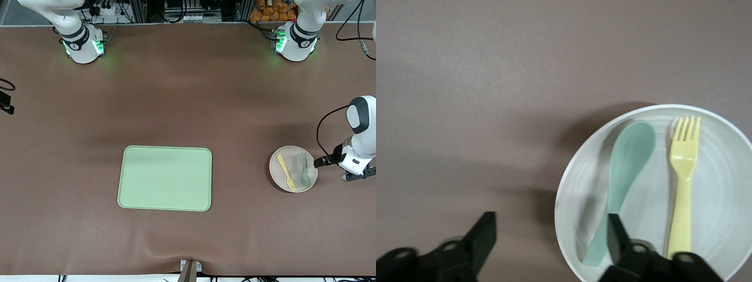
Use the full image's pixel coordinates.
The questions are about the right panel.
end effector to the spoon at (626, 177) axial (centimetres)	5.1
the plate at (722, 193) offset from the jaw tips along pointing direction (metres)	0.071
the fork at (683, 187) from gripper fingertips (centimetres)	14.0
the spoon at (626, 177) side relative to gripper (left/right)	right
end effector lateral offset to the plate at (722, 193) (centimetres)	17.3 right
